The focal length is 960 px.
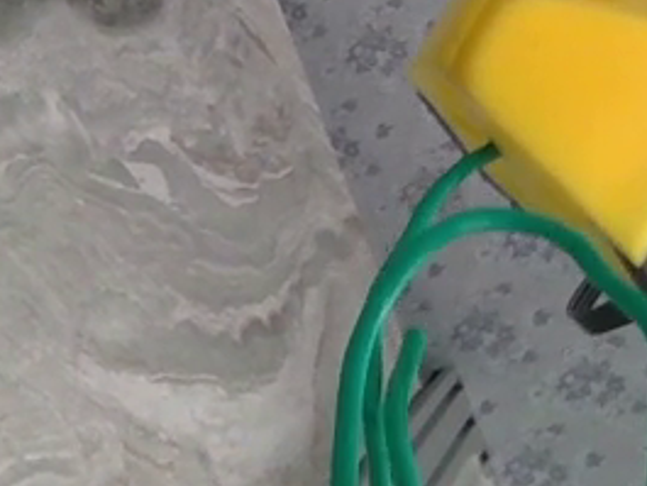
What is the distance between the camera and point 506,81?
0.13 meters

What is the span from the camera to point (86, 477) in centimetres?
39.0

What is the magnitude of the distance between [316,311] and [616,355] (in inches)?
9.93

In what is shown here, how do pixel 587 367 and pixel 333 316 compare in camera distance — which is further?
pixel 587 367

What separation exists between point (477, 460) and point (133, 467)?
400mm

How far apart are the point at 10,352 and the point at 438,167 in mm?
437

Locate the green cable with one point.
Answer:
(369,340)

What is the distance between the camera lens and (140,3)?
1.717ft

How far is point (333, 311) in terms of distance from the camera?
62.0 cm

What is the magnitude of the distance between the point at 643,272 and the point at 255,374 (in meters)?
0.40

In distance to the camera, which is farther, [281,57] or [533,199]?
[281,57]

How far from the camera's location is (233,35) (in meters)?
0.61

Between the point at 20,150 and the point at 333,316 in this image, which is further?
the point at 333,316

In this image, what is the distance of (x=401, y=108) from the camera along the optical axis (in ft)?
2.43

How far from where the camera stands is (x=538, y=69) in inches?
4.93

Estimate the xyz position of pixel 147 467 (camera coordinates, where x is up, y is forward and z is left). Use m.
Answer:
(-0.099, 0.424, 0.078)

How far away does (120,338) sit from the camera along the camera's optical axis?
1.417ft

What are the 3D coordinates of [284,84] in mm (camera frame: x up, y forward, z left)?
(109, 652, 27)
